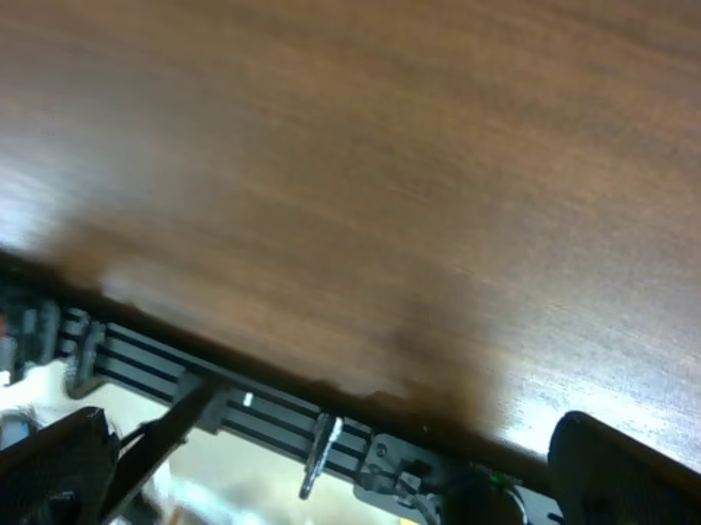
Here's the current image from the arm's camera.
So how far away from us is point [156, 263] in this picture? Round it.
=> About 42cm
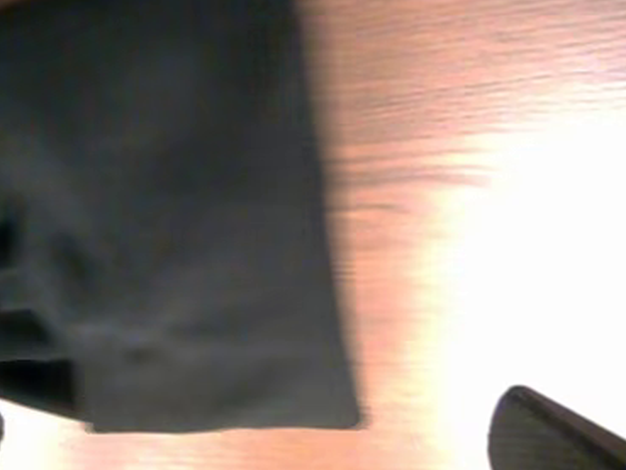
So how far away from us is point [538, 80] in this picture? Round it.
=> About 17cm
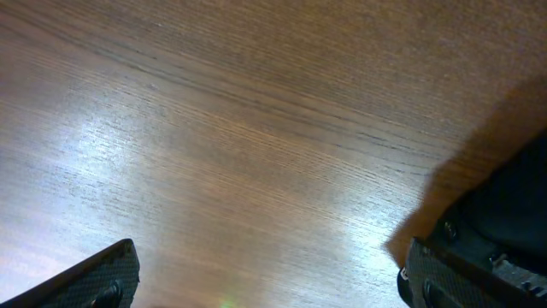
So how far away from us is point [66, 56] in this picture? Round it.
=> About 19cm
